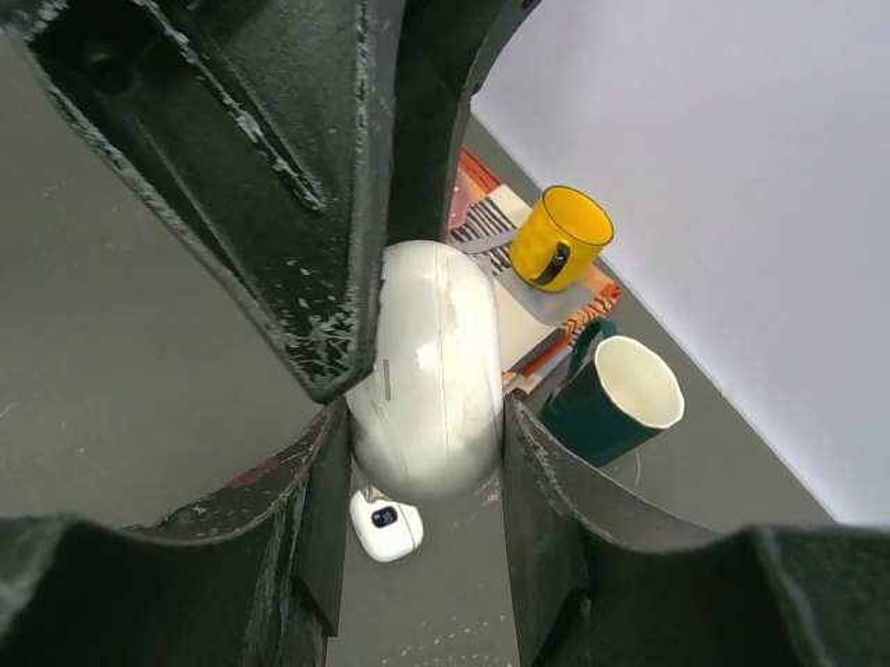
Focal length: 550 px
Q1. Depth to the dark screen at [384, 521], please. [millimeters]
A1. I'd say 370 millimeters.

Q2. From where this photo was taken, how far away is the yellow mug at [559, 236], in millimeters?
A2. That's 552 millimeters.

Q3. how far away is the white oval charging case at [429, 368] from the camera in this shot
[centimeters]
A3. The camera is 12.6 centimeters from the white oval charging case at [429, 368].

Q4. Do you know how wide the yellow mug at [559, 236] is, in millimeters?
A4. Roughly 117 millimeters.

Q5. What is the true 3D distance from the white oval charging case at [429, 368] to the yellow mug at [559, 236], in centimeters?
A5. About 45.5 centimeters, straight-line.

